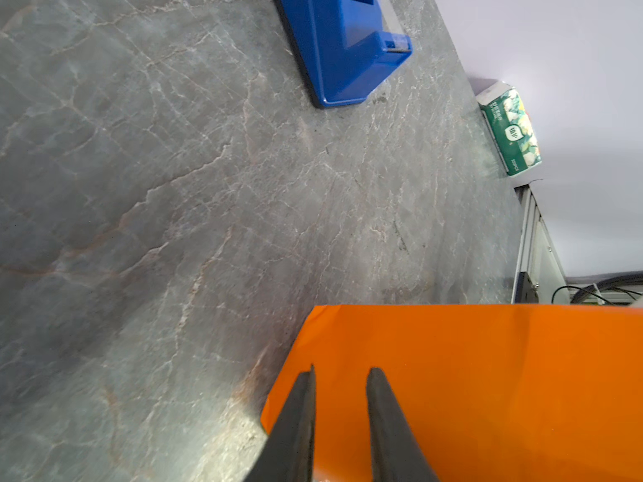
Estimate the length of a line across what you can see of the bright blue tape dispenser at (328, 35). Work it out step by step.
Actual span ~ 6.5 cm
Endpoints: (296, 48), (382, 15)
Span in pixels = sqrt((382 - 296)**2 + (48 - 15)**2) = 92 px
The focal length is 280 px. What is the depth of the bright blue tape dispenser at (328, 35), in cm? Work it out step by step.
Depth = focal length * actual span / span in pixels = 280 * 6.5 / 92 = 19.8 cm
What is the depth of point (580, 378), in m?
0.096
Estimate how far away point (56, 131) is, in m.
0.123
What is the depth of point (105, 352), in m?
0.122
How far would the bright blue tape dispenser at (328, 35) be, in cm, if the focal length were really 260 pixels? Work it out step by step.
Depth = focal length * actual span / span in pixels = 260 * 6.5 / 92 = 18.4 cm
